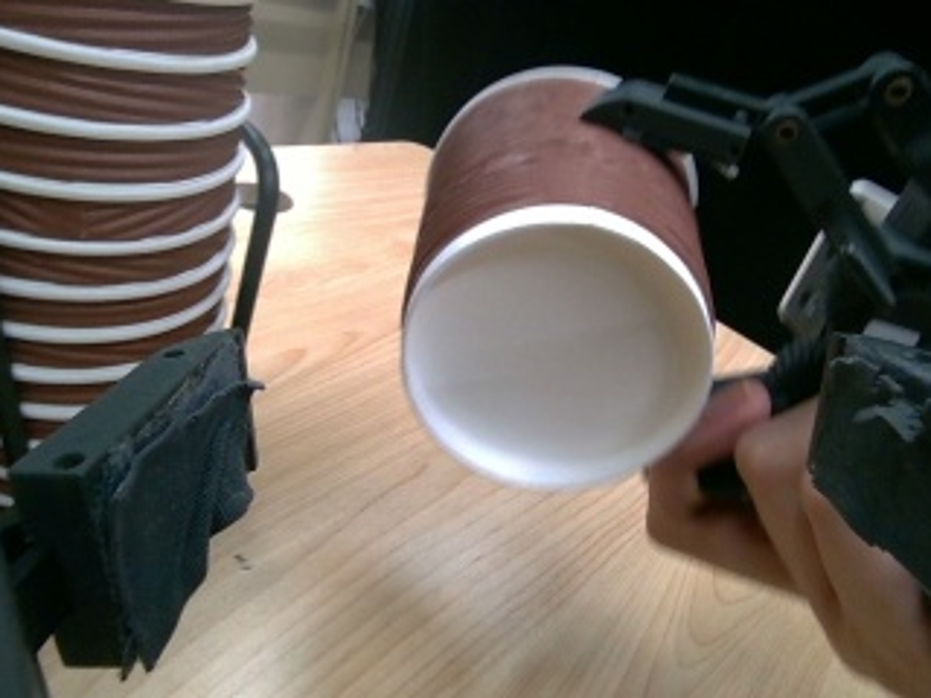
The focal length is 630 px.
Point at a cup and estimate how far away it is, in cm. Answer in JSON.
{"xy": [557, 344], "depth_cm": 13.0}
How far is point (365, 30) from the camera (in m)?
1.745
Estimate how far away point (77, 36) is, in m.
0.130
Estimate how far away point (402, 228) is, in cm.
48.5
